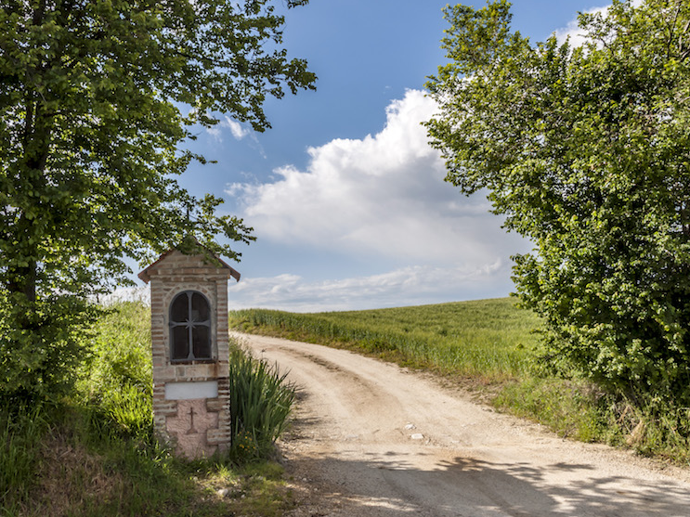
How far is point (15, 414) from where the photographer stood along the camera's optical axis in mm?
7916

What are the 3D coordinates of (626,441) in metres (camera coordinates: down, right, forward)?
(3.96, 6.05, 11.28)

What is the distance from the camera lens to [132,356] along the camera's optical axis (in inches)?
446

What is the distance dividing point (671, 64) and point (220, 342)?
36.0 ft

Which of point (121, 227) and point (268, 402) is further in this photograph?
point (268, 402)

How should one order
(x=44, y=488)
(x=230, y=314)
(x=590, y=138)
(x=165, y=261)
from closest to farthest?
(x=44, y=488)
(x=165, y=261)
(x=590, y=138)
(x=230, y=314)

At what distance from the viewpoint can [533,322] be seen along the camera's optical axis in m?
15.0

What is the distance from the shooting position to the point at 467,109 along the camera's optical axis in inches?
579

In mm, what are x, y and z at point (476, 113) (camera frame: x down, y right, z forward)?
(-3941, 3571, 14180)

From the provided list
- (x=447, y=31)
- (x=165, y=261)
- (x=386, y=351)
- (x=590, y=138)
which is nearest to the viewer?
(x=165, y=261)

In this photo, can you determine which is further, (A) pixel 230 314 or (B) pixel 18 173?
(A) pixel 230 314

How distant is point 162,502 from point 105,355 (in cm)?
495

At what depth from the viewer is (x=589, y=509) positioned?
794 centimetres

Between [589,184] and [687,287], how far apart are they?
297 centimetres

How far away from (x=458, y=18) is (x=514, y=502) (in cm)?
1249

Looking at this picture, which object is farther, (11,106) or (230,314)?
(230,314)

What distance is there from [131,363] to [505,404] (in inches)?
401

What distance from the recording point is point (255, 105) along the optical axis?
33.8 feet

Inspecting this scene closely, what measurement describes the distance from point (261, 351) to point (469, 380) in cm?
938

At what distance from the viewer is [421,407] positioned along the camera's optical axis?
1455 cm

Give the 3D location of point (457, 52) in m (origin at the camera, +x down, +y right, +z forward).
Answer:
(-5.84, 3.16, 14.74)

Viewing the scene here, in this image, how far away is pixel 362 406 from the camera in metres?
14.7

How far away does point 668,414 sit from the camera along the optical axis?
11.0 m
